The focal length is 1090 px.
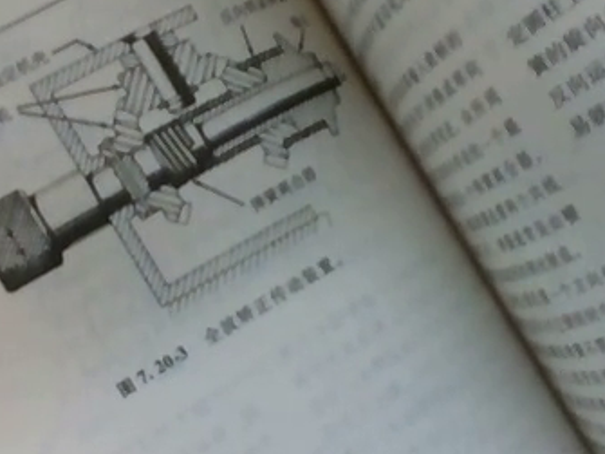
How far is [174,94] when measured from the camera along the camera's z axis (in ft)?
0.671

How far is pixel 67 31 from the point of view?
20.2cm

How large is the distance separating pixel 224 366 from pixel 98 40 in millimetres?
65

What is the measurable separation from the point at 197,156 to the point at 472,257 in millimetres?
57

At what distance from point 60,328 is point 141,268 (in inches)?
0.70

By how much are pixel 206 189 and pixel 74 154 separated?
0.025 meters

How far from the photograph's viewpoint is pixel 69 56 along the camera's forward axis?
0.659ft

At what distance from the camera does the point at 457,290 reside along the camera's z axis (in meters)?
0.211

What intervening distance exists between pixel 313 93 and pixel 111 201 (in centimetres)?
4.5

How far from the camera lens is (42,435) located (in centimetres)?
18.4

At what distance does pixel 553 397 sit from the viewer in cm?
21.2

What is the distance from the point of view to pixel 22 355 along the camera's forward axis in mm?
187

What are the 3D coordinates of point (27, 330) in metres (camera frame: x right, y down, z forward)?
(-0.048, 0.018, 0.188)

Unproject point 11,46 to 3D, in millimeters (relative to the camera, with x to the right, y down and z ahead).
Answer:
(-53, -33, 199)

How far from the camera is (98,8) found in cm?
20.5

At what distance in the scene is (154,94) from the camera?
0.203 meters

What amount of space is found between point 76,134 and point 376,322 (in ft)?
0.214

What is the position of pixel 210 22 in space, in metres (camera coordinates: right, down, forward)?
(-0.018, -0.039, 0.210)
